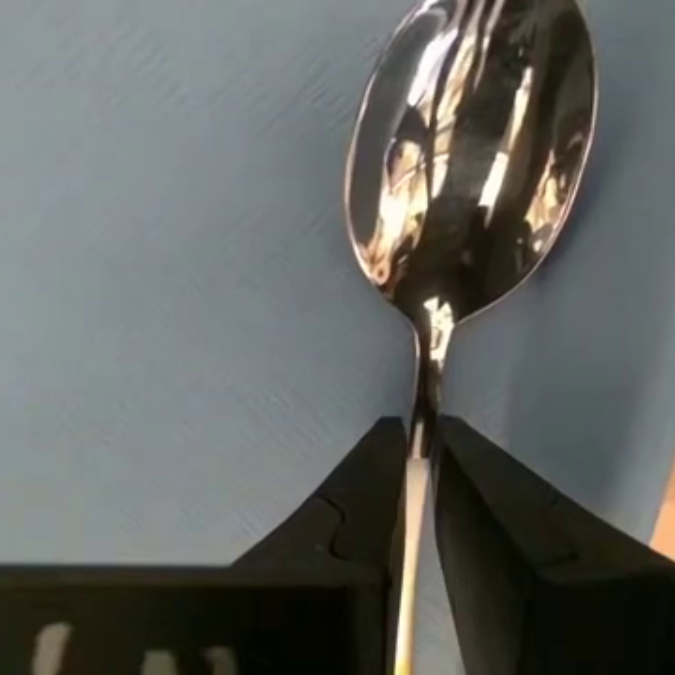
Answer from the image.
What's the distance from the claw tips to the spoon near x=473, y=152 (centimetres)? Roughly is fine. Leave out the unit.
5

